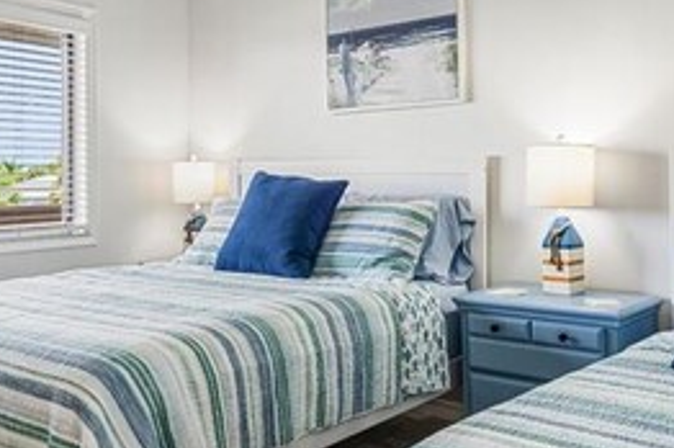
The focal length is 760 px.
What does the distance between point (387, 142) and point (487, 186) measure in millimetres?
610

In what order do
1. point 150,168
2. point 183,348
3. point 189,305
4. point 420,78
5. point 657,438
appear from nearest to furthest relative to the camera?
point 657,438, point 183,348, point 189,305, point 420,78, point 150,168

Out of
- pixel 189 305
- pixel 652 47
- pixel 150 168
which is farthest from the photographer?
pixel 150 168

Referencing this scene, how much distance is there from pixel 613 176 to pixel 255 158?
2045 mm

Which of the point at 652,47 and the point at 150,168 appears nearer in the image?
the point at 652,47

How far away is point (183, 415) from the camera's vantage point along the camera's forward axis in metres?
2.09

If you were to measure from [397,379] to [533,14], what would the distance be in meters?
1.74

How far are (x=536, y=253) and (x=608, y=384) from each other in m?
1.60

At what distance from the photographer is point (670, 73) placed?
3.11 meters

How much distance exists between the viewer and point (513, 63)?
11.6 ft

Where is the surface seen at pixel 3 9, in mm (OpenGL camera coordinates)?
(-1723, 1110, -3762)

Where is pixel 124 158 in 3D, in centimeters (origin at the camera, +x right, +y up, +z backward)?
(-127, 40, -442)

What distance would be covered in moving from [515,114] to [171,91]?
2232 mm

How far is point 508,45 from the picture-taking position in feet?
11.6

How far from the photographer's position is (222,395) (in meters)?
2.23

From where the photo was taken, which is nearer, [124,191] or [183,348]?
[183,348]

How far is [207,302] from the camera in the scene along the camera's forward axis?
8.74ft

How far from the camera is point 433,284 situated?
3402 mm

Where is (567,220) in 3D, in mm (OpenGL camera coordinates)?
(968, 26, -3329)

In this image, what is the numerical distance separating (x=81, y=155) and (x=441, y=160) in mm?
2015

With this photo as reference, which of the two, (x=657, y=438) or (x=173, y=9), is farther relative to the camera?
(x=173, y=9)

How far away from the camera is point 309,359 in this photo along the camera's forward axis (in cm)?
254

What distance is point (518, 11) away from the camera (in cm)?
349
